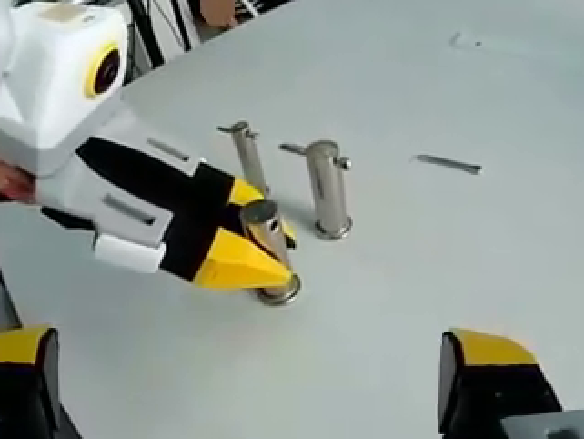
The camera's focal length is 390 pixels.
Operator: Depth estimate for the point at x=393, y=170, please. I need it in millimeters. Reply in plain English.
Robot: 295 mm.
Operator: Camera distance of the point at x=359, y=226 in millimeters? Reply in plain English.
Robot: 259 mm.
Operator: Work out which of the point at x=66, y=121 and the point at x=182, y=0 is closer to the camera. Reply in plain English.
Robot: That would be the point at x=66, y=121.
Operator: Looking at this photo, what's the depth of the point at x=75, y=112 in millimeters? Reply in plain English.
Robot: 138 mm.
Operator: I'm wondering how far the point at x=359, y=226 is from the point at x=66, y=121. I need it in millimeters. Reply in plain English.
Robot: Approximately 191 mm.
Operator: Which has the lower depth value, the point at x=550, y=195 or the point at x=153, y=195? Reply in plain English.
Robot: The point at x=153, y=195, it seems.
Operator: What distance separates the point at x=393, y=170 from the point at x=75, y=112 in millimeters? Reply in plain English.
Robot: About 232 mm.
